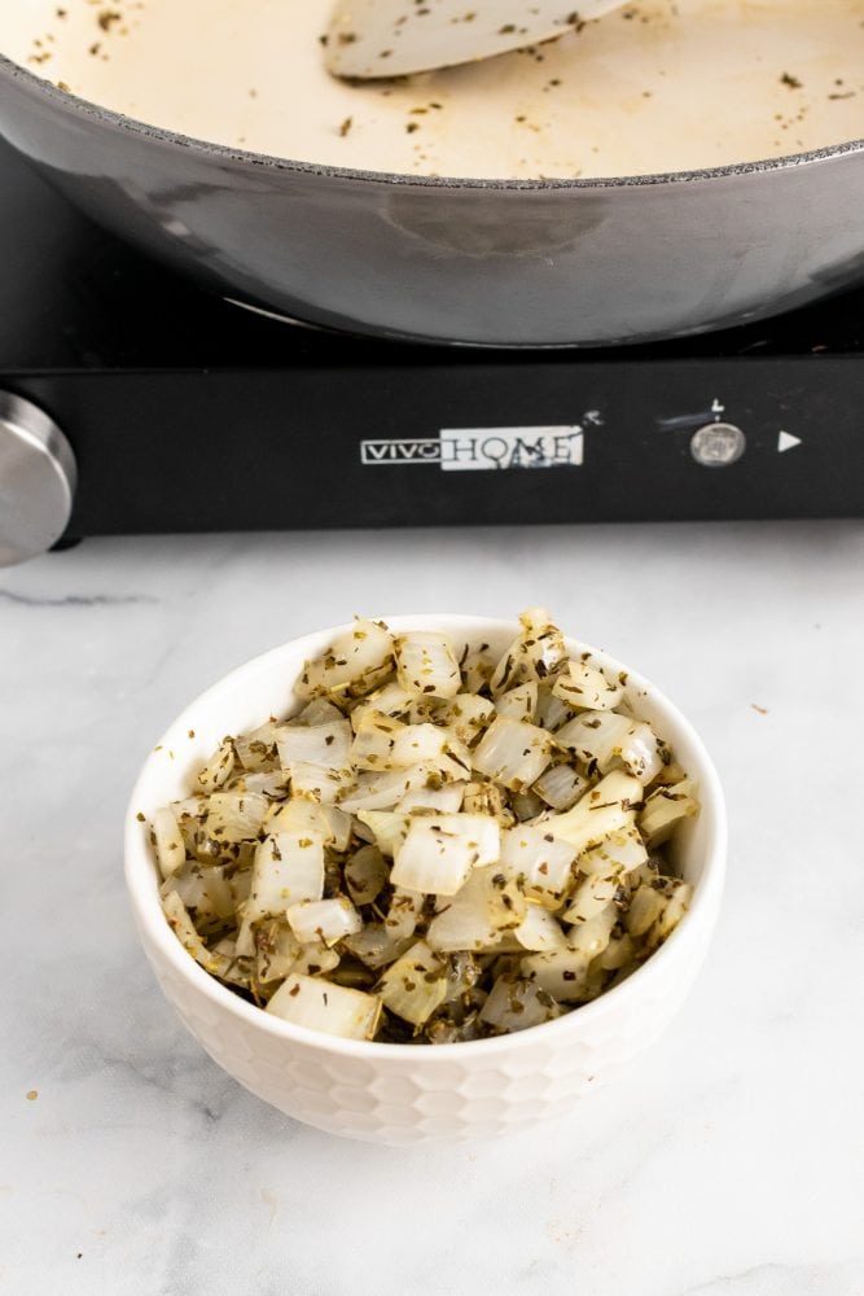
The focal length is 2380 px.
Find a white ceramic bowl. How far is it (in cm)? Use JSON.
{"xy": [421, 1071], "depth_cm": 43.9}
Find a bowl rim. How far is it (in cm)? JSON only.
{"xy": [389, 1049], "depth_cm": 43.7}
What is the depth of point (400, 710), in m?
0.504
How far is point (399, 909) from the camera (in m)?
0.461
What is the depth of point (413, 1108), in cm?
44.8
